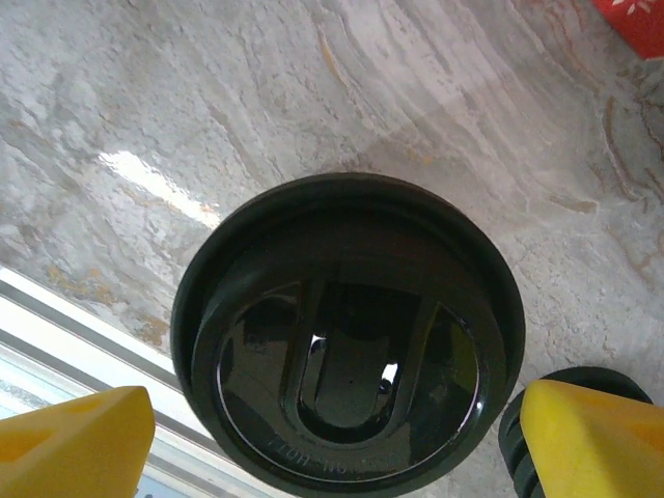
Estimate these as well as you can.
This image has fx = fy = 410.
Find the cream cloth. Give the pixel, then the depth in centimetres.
not in this picture
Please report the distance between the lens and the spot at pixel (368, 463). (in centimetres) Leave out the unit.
9.9
